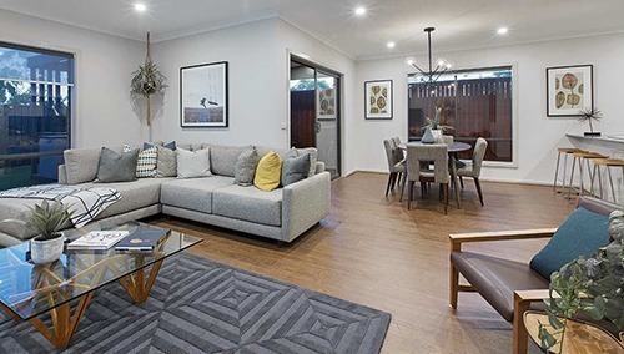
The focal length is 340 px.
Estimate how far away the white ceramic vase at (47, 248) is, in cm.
194.6
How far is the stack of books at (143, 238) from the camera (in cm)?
224.7
